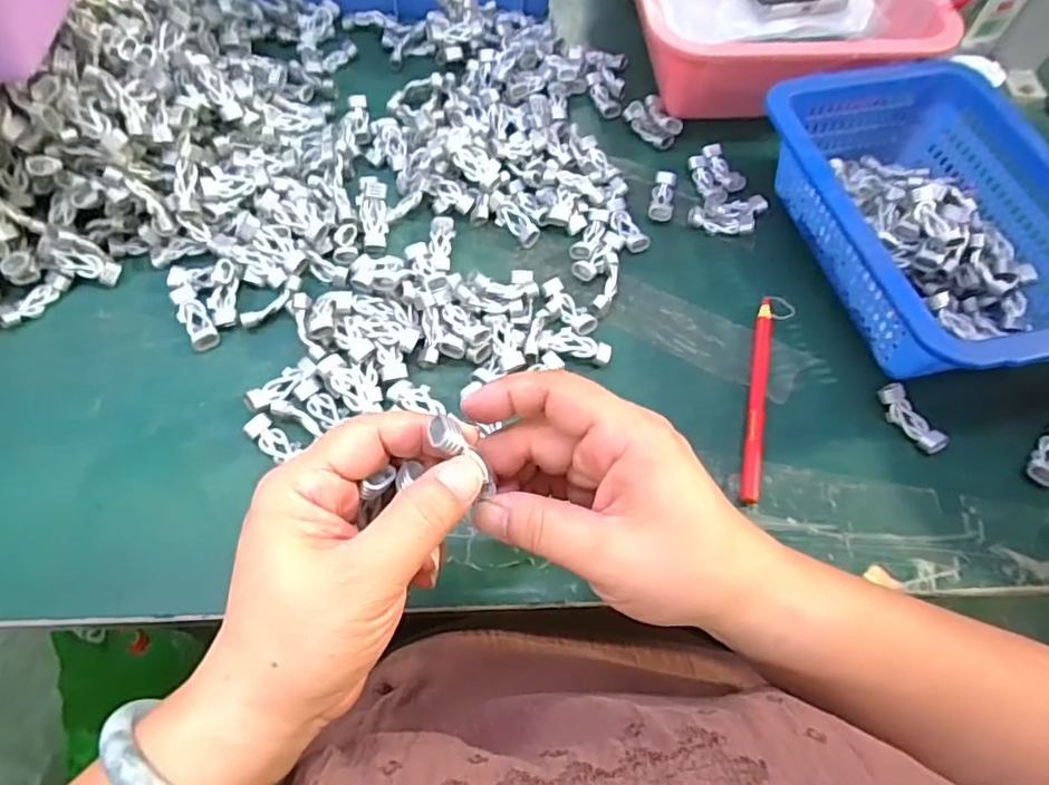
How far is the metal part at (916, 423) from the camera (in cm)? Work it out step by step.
Edge pixels: (882, 387), (938, 452)
Physical size across the view ≈ 5.1 cm
Size in pixels = sqrt((938 - 882)^2 + (452 - 387)^2) = 86 px
Focal length ≈ 620 px
Distance = focal length * physical size / size in pixels = 620 * 5.1 / 86 = 36.8 cm
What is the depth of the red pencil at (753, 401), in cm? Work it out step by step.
Edge pixels: (768, 297), (747, 506)
Physical size across the view ≈ 12.5 cm
Size in pixels = sqrt((768 - 747)^2 + (506 - 297)^2) = 210 px
Distance = focal length * physical size / size in pixels = 620 * 12.5 / 210 = 36.9 cm
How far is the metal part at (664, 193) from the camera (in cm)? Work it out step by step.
Edge pixels: (667, 171), (658, 223)
Physical size across the view ≈ 3.8 cm
Size in pixels = sqrt((667 - 658)^2 + (223 - 171)^2) = 53 px
Distance = focal length * physical size / size in pixels = 620 * 3.8 / 53 = 44.5 cm
